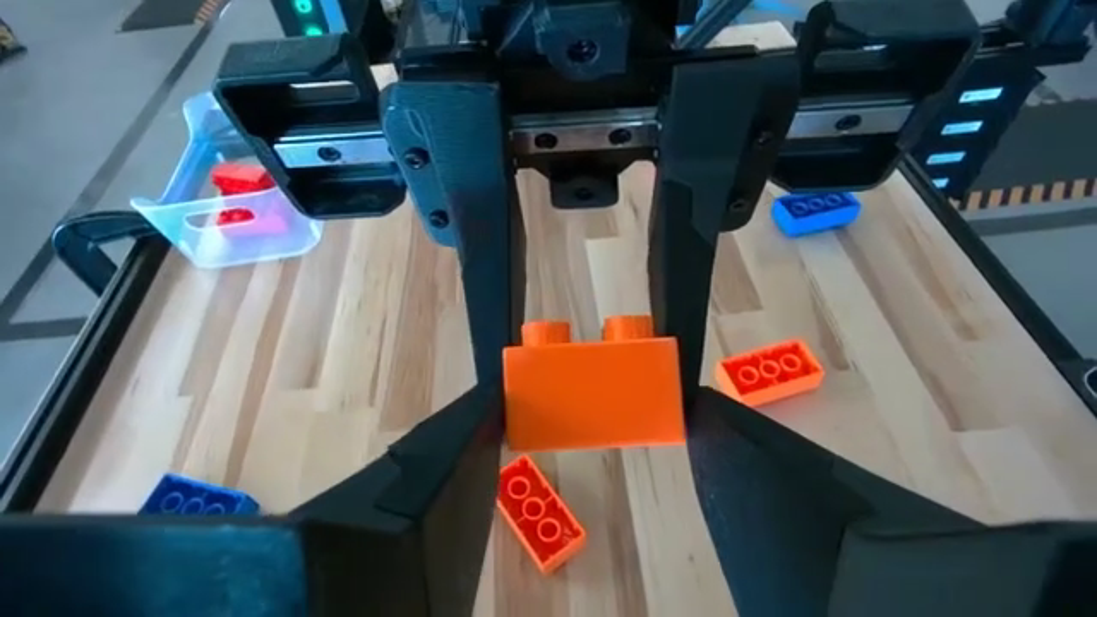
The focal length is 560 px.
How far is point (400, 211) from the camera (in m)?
0.558
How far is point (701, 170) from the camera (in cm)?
12.9
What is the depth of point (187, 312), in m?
0.488
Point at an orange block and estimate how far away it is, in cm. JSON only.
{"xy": [592, 389], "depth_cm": 10.6}
